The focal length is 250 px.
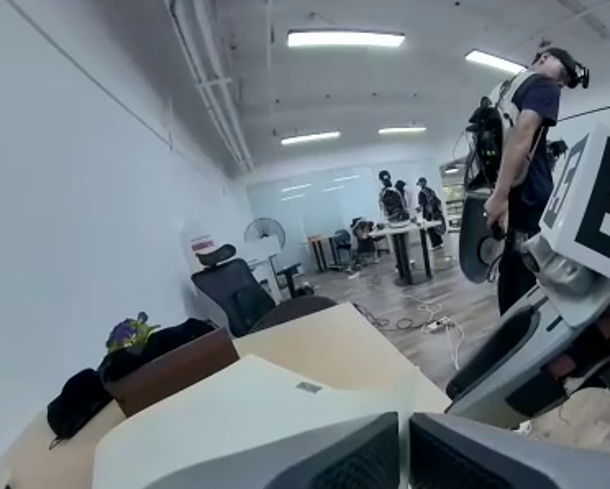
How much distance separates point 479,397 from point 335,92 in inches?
209.86

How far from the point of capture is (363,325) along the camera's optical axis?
45.4 centimetres

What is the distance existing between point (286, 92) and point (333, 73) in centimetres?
89.3

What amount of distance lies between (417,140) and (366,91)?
1.497m

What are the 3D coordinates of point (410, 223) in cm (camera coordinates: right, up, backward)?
(124.4, 28.3, -282.3)

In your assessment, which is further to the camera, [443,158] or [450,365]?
[443,158]

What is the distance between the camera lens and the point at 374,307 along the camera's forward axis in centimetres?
252.1

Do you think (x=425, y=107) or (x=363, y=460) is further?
(x=425, y=107)

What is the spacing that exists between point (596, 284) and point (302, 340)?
0.475 metres

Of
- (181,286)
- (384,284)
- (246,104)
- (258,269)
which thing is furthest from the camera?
(246,104)

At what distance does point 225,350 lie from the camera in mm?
388

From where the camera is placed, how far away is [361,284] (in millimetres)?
3586

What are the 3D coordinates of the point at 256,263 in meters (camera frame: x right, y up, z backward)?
(-0.633, -0.236, -3.389)

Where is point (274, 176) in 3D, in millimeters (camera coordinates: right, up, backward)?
(-626, 1346, -5190)

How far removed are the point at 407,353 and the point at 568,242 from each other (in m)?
1.683

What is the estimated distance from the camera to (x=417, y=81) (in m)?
4.110

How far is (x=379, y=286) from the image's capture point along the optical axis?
3221 mm

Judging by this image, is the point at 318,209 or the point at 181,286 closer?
the point at 181,286

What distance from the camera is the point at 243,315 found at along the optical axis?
1775mm

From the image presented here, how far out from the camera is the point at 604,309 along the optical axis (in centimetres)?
4.8

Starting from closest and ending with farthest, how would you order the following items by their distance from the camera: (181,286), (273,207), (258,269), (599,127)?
(599,127), (181,286), (258,269), (273,207)

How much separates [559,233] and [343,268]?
186.44 inches

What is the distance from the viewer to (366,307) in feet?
8.523
